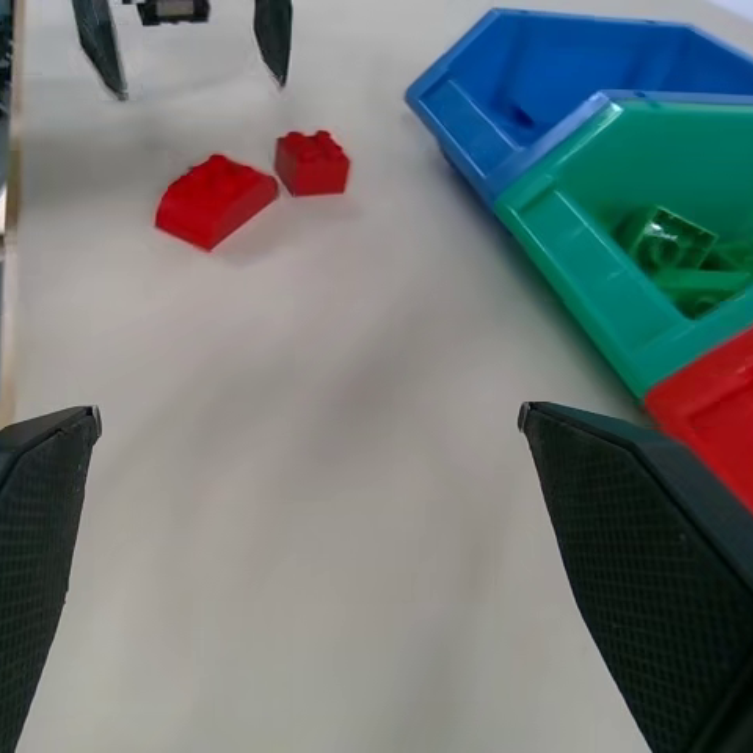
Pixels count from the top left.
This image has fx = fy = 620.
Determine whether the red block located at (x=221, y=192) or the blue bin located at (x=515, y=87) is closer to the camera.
The red block
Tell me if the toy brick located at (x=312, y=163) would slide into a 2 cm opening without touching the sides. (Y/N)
N
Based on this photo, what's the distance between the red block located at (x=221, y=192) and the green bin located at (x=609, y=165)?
17.5 cm
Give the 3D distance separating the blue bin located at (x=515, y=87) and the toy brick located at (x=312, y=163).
14.7 cm
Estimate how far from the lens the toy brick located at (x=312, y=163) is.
31.4 cm
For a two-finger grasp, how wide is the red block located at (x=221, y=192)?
3.6 cm
